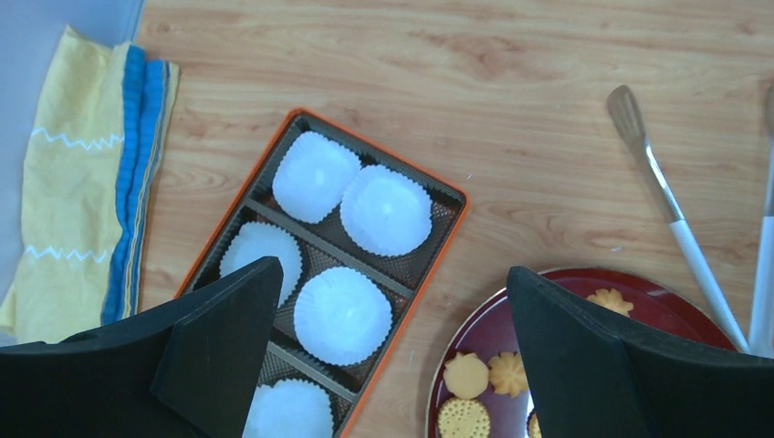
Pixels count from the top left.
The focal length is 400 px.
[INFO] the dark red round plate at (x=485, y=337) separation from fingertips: 270mm
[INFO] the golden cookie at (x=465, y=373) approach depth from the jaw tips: 48mm
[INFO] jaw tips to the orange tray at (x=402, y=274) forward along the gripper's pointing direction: 132mm
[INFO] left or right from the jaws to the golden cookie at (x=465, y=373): right
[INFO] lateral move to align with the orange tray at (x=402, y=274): 6mm to the right
